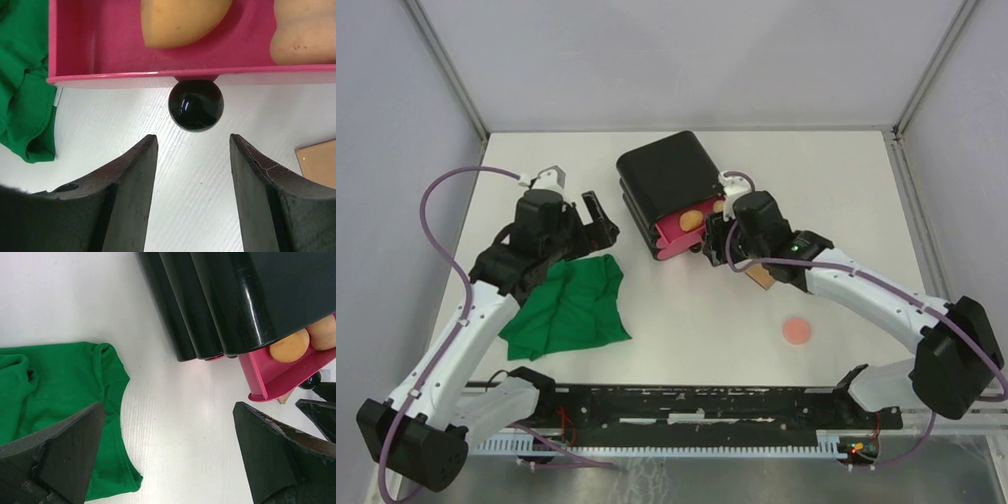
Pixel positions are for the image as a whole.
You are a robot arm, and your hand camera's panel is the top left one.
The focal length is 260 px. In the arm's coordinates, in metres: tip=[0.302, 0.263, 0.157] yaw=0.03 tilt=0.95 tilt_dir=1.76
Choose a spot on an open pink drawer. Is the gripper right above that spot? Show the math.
Open pink drawer: pixel (211, 76)
Going straight down, the gripper lands at: (221, 130)
Offset right in the picture ≈ 0.015 m (as if seen from straight overhead; perspective puts the point's pixel left of the landing spot)
Offset up in the picture ≈ 0.033 m
Picture right, in the arm's axes = (cos(yaw), sin(yaw)) = (cos(0.03), sin(0.03)) = (1.000, 0.030)
Picture up, in the arm's axes = (-sin(yaw), cos(yaw)) = (-0.030, 1.000)
Move = offset right · picture right + offset up · picture up = 0.015 · (1.000, 0.030) + 0.033 · (-0.030, 1.000) = (0.014, 0.033) m
Goal = tip + move = (0.302, 0.263) + (0.014, 0.033) = (0.316, 0.296) m
Length of the move = √(0.014² + 0.033²) = 0.036 m
Lined up (within 0.02 m)? 0.036 ≥ 0.02, so no
